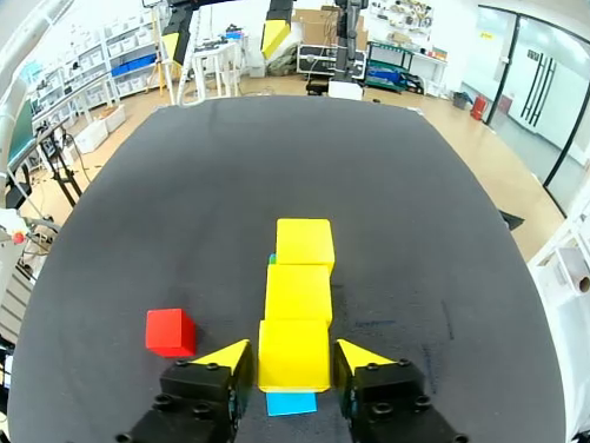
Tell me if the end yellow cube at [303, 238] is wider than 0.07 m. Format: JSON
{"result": false}

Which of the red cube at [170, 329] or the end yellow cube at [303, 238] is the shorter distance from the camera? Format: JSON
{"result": "end yellow cube"}

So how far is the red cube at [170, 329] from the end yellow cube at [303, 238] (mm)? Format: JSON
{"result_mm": 115}

